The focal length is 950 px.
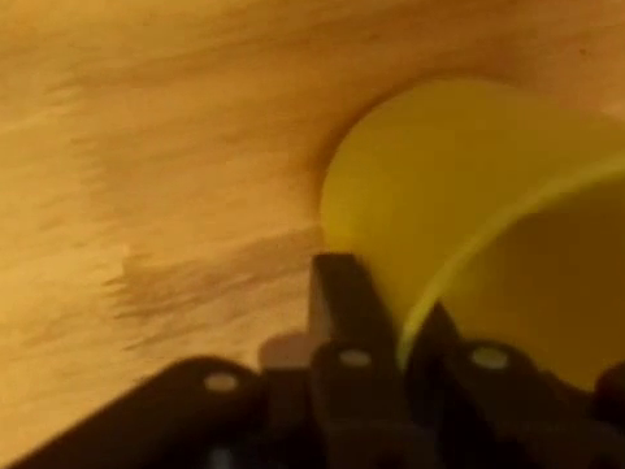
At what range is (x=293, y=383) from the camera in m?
0.132

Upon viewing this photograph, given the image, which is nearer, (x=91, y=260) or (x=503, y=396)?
(x=503, y=396)

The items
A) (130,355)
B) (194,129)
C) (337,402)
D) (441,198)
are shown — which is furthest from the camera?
(130,355)

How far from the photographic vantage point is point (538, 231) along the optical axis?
22.5cm

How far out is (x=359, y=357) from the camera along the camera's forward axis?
0.131m

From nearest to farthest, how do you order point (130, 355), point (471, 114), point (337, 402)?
point (337, 402) < point (471, 114) < point (130, 355)

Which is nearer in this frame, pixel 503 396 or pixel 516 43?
pixel 503 396

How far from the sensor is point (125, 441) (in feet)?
0.350

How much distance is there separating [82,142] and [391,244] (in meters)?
0.074

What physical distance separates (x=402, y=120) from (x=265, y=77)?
0.030m

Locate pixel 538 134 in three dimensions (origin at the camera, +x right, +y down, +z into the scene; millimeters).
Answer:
(36, -16, 160)

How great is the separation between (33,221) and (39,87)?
0.031 metres

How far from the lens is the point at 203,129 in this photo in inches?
8.06

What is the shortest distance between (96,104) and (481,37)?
3.38 inches

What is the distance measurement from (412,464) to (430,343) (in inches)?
1.71

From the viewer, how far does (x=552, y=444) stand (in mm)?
106

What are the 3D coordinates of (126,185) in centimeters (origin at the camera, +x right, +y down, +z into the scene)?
(-4.1, -1.1, 20.6)

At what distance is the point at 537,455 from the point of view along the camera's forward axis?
4.11 inches

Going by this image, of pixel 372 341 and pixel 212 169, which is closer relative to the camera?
pixel 372 341

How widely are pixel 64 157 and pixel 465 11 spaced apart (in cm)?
9.2

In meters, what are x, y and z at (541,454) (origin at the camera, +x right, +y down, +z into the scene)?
(0.023, 0.023, 0.105)

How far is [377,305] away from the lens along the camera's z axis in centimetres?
15.2

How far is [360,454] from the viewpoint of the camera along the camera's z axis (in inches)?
3.99
